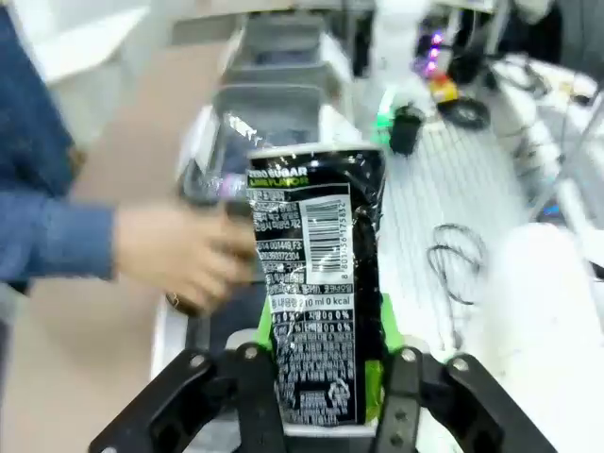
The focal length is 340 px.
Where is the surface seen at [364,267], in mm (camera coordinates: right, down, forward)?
(21, 12, 114)

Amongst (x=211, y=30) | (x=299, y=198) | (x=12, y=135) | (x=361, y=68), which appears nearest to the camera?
(x=299, y=198)

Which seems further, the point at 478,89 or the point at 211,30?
the point at 211,30

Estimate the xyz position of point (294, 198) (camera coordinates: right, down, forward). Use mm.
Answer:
(-2, -11, 110)

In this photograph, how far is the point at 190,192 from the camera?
0.49 meters

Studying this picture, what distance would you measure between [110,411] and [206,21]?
3777 millimetres

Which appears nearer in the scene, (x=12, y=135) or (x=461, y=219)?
(x=12, y=135)

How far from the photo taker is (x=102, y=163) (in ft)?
2.25

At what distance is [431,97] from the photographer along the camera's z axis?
36.06 inches

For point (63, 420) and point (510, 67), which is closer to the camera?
point (63, 420)

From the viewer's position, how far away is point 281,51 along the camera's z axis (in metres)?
0.88

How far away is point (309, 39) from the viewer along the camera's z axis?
0.87 m

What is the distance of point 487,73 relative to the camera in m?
0.94

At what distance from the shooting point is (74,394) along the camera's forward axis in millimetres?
414

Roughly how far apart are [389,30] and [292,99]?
1.070 ft

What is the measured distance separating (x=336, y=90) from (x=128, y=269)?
63.4 centimetres

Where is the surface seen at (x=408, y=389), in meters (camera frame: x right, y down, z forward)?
(0.031, 0.046, 0.090)

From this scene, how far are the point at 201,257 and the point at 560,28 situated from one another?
2822mm

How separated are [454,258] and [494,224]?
0.16 meters

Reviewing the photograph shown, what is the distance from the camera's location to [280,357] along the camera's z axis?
120 millimetres

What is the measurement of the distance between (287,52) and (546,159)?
756 mm

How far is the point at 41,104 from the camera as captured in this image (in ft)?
1.76

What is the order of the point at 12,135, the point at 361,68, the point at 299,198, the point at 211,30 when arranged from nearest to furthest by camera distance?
the point at 299,198 < the point at 12,135 < the point at 361,68 < the point at 211,30
